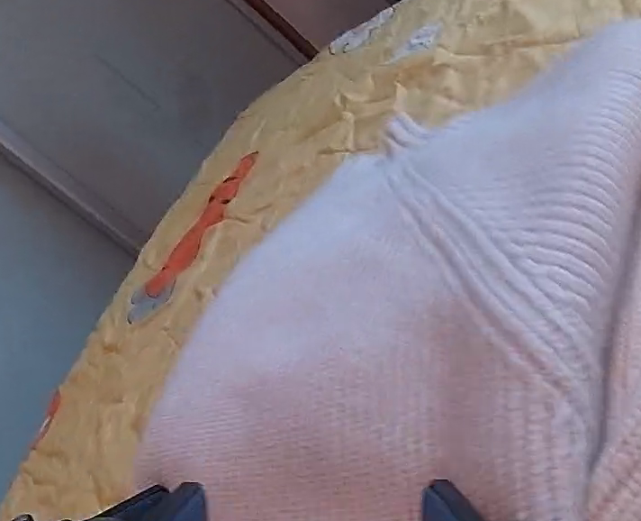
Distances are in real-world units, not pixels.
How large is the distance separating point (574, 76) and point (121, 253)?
1.07 meters

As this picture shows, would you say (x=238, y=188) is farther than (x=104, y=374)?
Yes

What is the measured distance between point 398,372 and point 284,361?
5.0 centimetres

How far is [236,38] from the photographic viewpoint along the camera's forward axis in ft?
5.09

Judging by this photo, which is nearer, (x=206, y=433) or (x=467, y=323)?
(x=467, y=323)

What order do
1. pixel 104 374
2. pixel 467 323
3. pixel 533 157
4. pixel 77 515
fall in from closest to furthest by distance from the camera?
pixel 467 323, pixel 533 157, pixel 77 515, pixel 104 374

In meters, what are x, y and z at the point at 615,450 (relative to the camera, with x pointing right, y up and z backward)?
(0.056, -0.035, -0.115)

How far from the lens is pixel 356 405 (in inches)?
6.59

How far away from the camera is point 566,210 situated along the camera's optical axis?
14.9cm

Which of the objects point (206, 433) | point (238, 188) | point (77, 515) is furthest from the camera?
point (238, 188)

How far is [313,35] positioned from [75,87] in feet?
2.27

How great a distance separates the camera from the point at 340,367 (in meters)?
0.18

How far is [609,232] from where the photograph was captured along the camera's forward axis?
0.481 ft

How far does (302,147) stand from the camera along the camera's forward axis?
61.0 cm

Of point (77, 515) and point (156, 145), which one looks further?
point (156, 145)

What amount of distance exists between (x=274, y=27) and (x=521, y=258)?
1627mm

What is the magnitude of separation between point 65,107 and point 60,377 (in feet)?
1.64

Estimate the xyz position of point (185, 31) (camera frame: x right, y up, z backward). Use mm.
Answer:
(-302, 522, -1444)

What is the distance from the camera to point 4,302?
1.01 m

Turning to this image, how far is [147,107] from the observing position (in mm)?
1303

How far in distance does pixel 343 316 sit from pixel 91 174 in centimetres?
108.3

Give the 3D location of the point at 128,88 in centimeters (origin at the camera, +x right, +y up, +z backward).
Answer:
(-38.4, 35.1, -128.8)

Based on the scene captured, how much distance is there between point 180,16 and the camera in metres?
1.45
